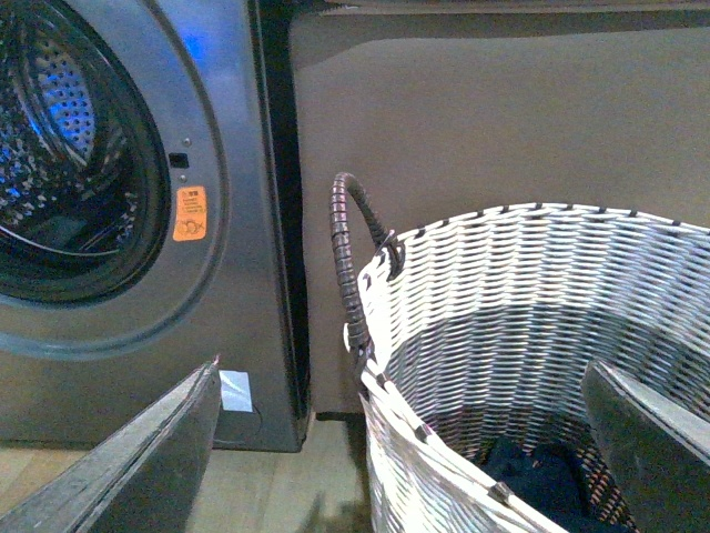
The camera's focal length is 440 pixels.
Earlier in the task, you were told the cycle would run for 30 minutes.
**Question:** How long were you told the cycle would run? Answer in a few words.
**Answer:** 30 minutes

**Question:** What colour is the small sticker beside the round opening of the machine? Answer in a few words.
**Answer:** Orange

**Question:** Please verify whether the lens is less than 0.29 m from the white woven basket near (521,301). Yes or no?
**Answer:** no

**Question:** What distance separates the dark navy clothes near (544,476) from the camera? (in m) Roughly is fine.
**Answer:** 0.53

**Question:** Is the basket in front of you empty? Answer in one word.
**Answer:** No

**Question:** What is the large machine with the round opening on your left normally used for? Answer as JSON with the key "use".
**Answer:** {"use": "washing or drying laundry"}

